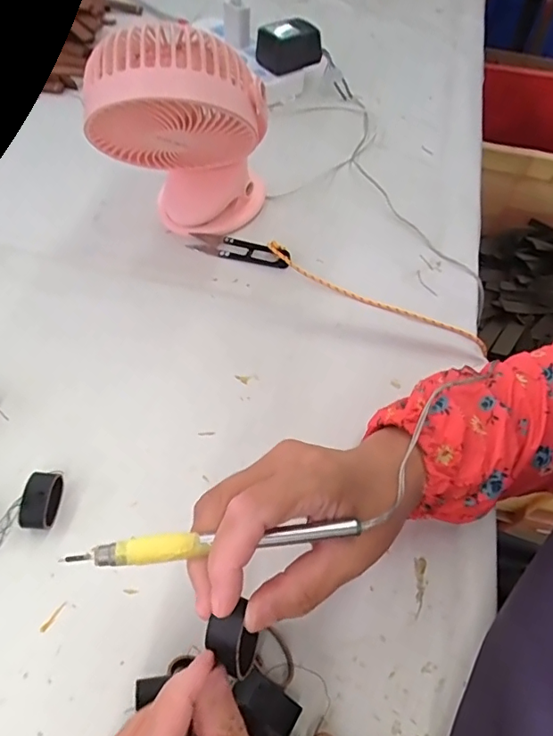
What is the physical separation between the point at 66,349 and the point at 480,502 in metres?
0.337

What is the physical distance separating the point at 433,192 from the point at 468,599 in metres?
0.394

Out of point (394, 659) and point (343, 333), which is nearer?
point (394, 659)

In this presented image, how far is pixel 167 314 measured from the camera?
1.436ft

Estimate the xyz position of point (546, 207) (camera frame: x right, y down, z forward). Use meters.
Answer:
(0.638, -0.381, 1.177)

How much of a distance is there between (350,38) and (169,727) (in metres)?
0.818

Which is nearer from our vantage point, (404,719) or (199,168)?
(404,719)

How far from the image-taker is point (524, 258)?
3.632 feet

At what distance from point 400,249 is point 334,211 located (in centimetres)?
8.4

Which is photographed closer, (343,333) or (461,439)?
(461,439)

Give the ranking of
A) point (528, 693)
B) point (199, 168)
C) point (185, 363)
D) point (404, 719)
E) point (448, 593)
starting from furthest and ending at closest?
1. point (199, 168)
2. point (185, 363)
3. point (448, 593)
4. point (404, 719)
5. point (528, 693)

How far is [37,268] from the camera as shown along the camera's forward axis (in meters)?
0.457

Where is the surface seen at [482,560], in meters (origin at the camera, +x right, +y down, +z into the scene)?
(0.144, 0.134, 0.348)

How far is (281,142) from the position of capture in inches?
23.66

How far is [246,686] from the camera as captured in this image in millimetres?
286

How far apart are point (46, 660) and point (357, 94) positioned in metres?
0.660

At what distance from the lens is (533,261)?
110.7 cm

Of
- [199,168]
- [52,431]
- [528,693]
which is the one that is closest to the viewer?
[528,693]

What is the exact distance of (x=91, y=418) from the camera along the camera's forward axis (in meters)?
0.388

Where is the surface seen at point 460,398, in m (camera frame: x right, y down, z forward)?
(0.121, 0.020, 0.327)

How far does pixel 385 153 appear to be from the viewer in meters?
0.571

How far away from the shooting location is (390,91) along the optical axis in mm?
619

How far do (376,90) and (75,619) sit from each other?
0.653 metres
